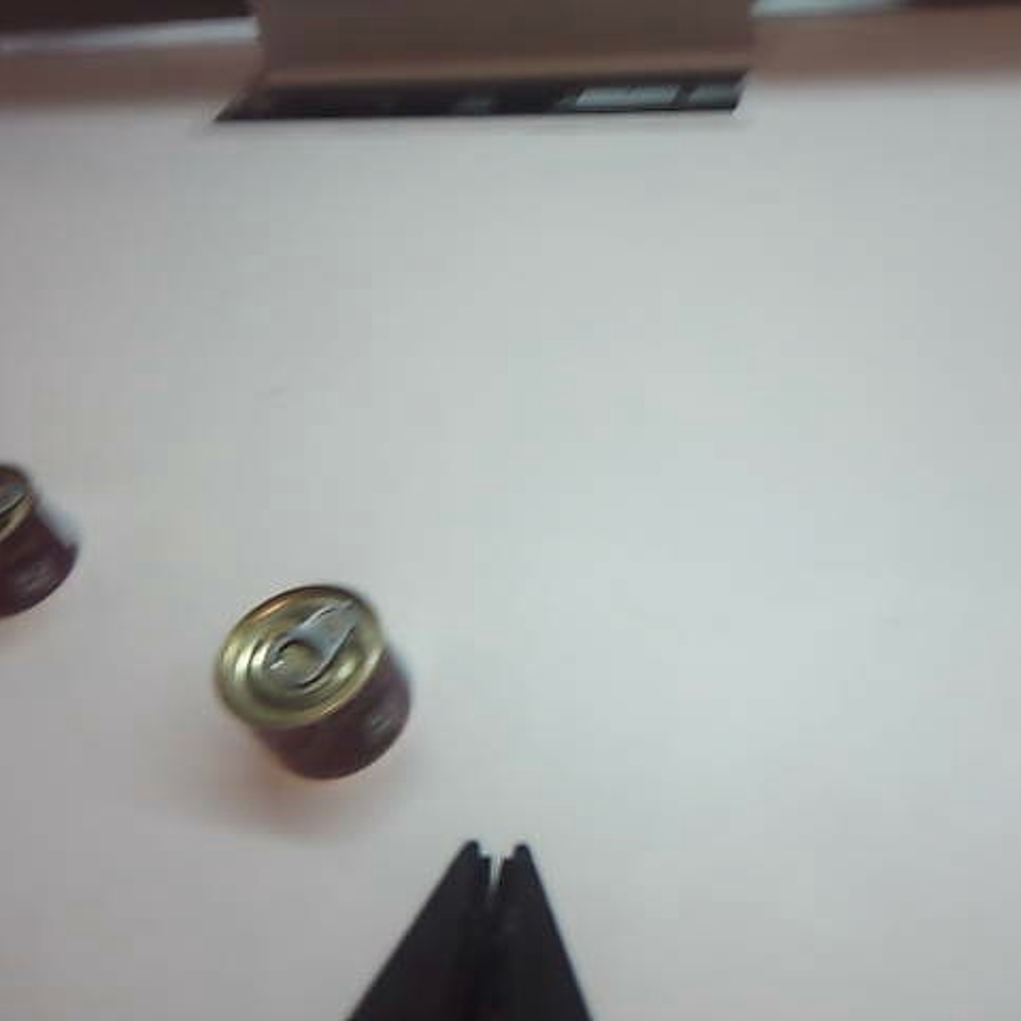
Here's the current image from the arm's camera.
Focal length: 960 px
Query: Determine whether the can at (309, 675) is narrower than 5.9 inches.
a) No
b) Yes
Result: b
